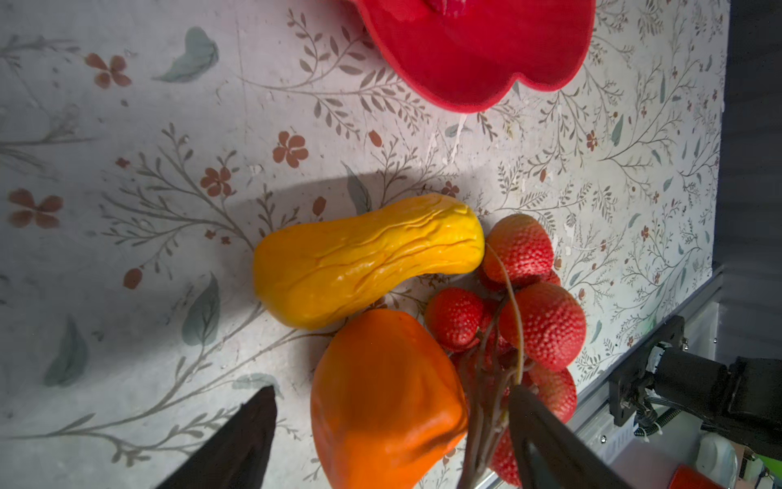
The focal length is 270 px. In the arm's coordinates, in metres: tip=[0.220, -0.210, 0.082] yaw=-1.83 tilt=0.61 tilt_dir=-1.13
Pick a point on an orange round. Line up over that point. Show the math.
Orange round: at (381, 381)
Going straight down, the gripper lands at: (365, 374)
Gap right in the image ≈ 0.005 m
Gap up in the image ≈ -0.002 m
Image right, in the arm's axes = (cos(yaw), sin(yaw)) = (cos(-1.83), sin(-1.83)) = (-0.256, -0.967)
Image up, in the arm's axes = (-sin(yaw), cos(yaw)) = (0.967, -0.256)
Move = gap right · image right + gap up · image up = 0.005 · (-0.256, -0.967) + (-0.002) · (0.967, -0.256) = (-0.003, -0.004) m
Target = tip + move = (0.220, -0.210) + (-0.003, -0.004) = (0.217, -0.214) m
Length of the move = √((-0.003)² + (-0.004)²) = 0.005 m
Lined up to begin with (within 0.02 m)? 0.005 < 0.02, so yes
